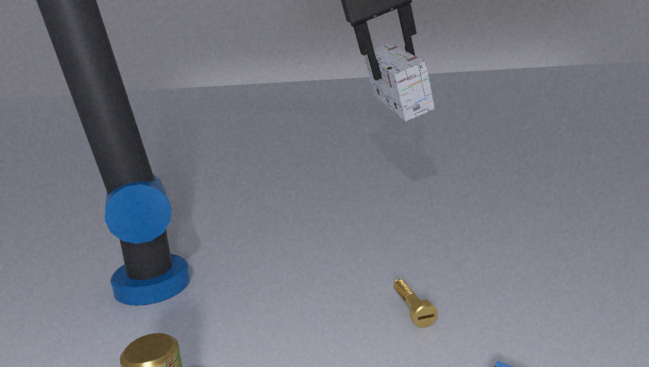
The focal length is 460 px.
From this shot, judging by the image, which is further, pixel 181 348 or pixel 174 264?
pixel 174 264

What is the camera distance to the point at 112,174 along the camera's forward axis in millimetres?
715

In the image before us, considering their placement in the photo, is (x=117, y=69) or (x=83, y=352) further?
(x=117, y=69)

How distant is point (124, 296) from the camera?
2.485ft

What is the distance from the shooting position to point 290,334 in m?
0.665

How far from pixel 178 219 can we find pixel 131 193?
0.434 meters

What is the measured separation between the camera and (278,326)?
68.5 cm

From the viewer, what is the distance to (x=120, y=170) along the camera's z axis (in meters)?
0.714

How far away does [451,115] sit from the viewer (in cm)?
231.9

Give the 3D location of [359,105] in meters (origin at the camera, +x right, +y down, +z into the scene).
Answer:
(0.215, -0.479, 2.827)

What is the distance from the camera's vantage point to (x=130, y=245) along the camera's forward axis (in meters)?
0.755

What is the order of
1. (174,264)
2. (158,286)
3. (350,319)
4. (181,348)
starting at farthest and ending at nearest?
1. (174,264)
2. (158,286)
3. (350,319)
4. (181,348)

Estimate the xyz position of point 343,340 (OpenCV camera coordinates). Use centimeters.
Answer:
(2.6, 22.1, 64.5)

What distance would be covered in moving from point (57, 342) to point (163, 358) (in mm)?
361

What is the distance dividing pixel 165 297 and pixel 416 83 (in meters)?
0.577

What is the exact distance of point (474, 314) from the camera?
688mm

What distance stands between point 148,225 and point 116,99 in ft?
0.666

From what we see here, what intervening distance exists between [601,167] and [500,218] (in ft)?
1.778

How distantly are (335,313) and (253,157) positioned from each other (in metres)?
1.079

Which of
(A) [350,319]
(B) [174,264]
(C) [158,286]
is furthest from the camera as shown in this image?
(B) [174,264]

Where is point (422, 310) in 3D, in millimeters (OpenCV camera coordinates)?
(140, 181, 652)

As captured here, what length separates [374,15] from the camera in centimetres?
82.8

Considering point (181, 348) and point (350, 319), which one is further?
point (350, 319)
